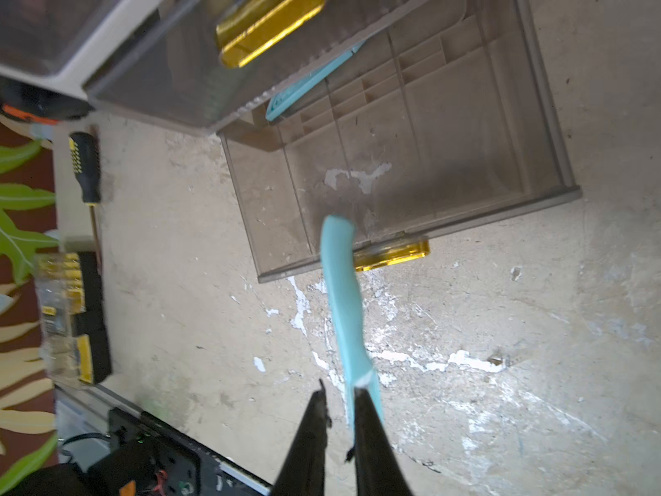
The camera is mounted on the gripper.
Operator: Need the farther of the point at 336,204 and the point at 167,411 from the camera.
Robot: the point at 167,411
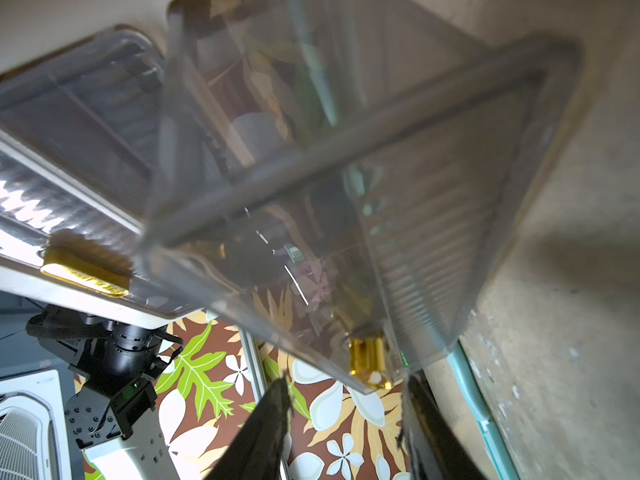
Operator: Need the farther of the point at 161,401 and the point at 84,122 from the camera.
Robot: the point at 161,401
